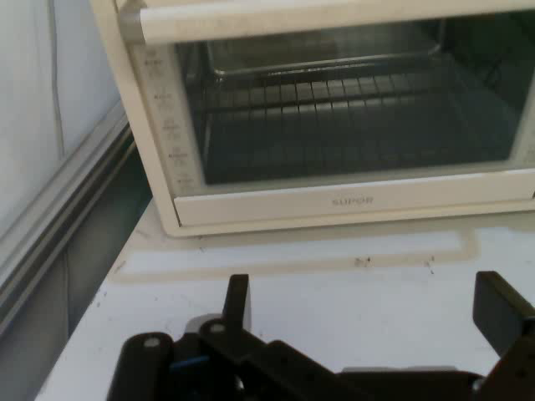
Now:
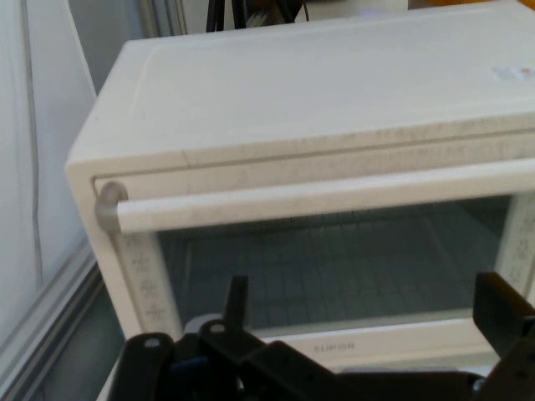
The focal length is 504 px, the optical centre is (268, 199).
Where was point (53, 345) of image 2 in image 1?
[77, 210]
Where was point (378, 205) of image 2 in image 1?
[410, 15]
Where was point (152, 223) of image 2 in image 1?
[176, 32]
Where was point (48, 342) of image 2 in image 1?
[71, 205]
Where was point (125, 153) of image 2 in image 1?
out of view
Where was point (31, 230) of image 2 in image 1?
[51, 99]
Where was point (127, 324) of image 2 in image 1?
[150, 166]
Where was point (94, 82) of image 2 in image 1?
out of view
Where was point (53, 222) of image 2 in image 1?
[73, 96]
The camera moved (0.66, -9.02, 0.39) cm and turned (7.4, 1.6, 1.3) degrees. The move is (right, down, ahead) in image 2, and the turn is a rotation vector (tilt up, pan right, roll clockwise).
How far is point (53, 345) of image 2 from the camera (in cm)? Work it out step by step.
Match in image 1: (77, 210)
Lens distortion: small
Corrected for the turn = (77, 210) rotated by (-7.4, -1.6, -1.3) degrees = (59, 281)
Shift in y = 281 - 345 = -64 px
Pixels from centre = 281 - 199 = 82 px
Depth = (focal length * move down - pixels from centre * move ahead) / shift = (504 * (-9.02) - 82 * 0.39) / (-64) = (-4546.08 - 31.98) / (-64) = -4578.06 / (-64) = 71.5 cm
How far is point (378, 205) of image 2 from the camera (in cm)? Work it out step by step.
Match in image 1: (410, 15)
Lens distortion: small
Corrected for the turn = (410, 15) rotated by (-7.4, -1.6, -1.3) degrees = (387, 84)
Shift in y = 84 - 205 = -121 px
Pixels from centre = 84 - 199 = -115 px
Depth = (focal length * move down - pixels from centre * move ahead) / shift = (504 * (-9.02) - (-115) * 0.39) / (-121) = (-4546.08 - (-44.85)) / (-121) = -4501.23 / (-121) = 37.2 cm
